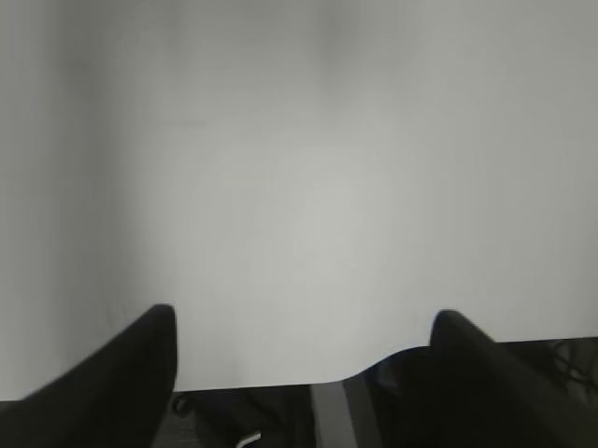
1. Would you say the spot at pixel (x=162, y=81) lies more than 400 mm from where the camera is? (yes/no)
no
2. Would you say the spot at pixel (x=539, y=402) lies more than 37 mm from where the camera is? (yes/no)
yes
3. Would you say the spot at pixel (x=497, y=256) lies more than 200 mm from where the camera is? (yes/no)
yes
